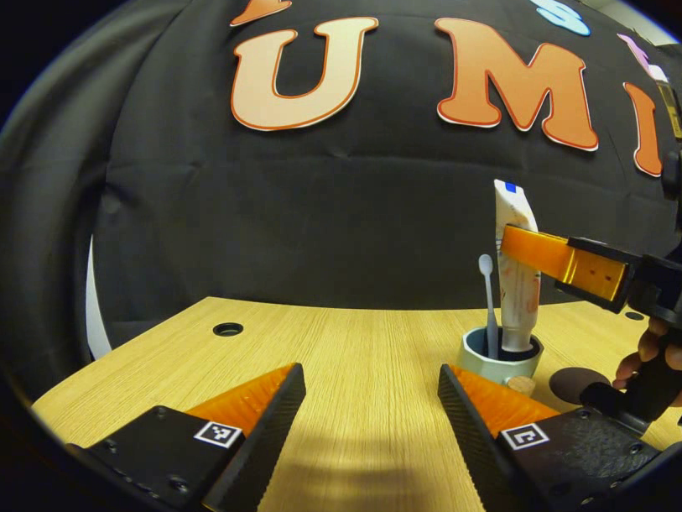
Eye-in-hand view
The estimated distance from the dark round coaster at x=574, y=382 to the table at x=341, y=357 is 35.7 centimetres.
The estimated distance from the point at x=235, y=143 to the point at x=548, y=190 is 65.9 centimetres.
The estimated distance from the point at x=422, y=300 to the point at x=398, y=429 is 35.4 centimetres.
